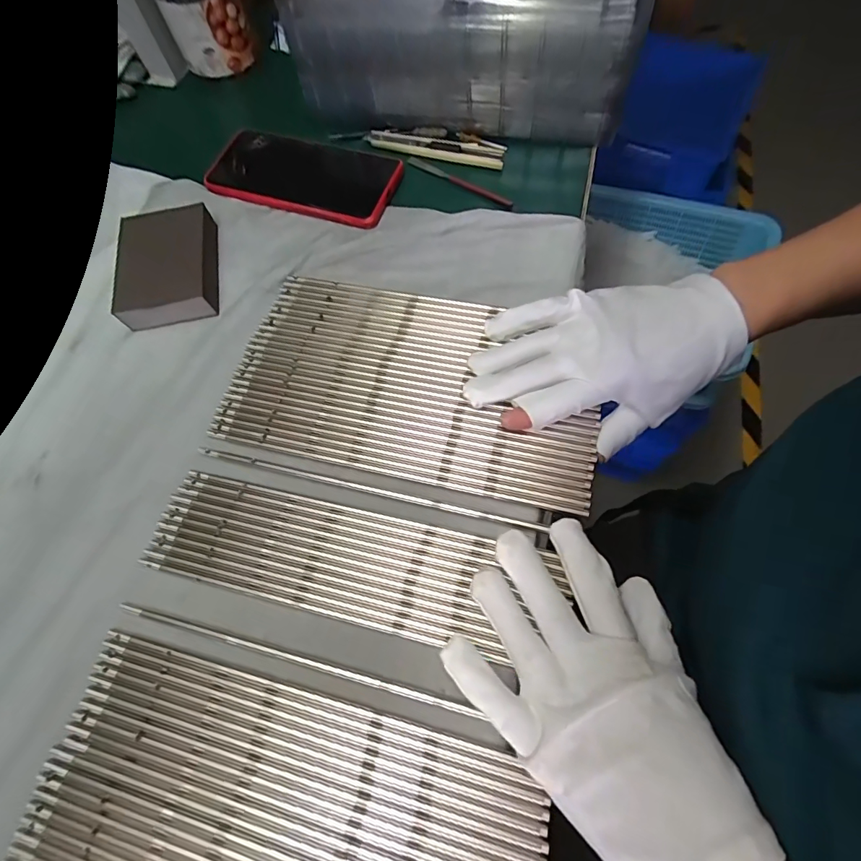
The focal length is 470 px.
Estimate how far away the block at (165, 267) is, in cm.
37.1
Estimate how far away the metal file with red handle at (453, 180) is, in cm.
40.8
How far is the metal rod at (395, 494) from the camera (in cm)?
29.6
